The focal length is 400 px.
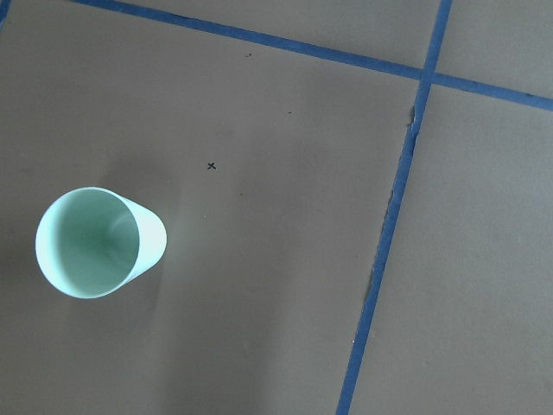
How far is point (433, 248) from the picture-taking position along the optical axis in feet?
1.123

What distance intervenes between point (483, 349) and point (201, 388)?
24.3 cm

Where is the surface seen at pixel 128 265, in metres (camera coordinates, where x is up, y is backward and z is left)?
(-0.053, -0.353, 0.132)

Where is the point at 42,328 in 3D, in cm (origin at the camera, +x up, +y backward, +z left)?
(-11.0, -35.8, 21.1)

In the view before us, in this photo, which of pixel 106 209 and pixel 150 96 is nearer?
pixel 106 209

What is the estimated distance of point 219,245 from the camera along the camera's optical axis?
353 mm

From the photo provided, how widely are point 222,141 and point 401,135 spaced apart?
0.517 feet

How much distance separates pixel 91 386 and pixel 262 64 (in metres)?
0.324

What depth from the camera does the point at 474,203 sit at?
1.122 feet

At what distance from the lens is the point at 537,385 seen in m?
0.332

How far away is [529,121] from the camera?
34.3 centimetres

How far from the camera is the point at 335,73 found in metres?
0.355

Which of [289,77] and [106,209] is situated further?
[289,77]

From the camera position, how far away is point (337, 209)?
0.349 metres

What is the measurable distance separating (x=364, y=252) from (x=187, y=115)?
198mm

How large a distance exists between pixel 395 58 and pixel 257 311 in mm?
253

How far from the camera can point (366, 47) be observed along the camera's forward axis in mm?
354

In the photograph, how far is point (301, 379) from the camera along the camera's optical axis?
0.343 m

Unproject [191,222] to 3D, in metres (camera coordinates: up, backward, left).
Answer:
(-0.015, -0.355, 0.077)

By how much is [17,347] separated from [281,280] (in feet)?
0.807
